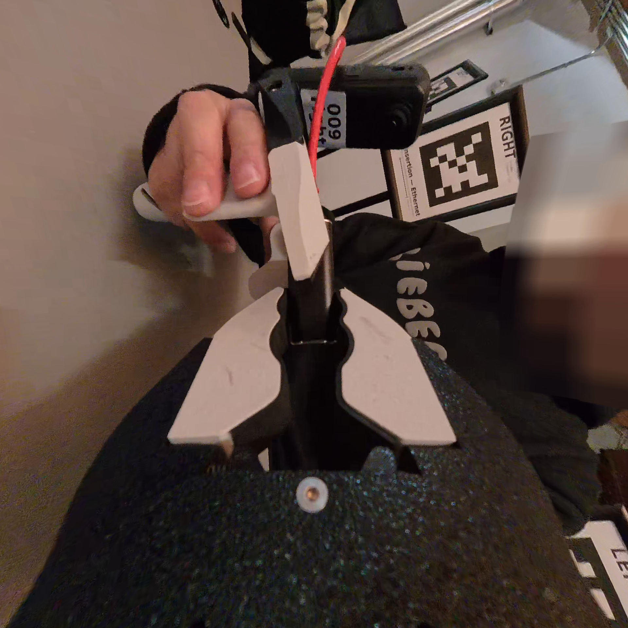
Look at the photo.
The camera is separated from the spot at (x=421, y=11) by 287 centimeters.
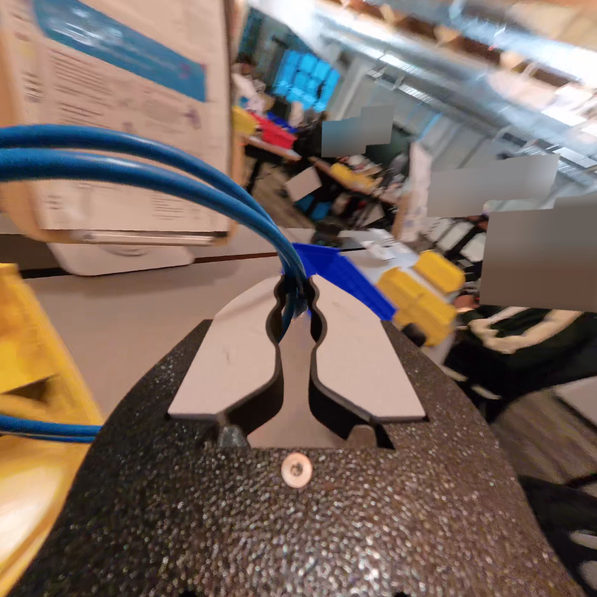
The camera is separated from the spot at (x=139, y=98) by 37 centimeters.
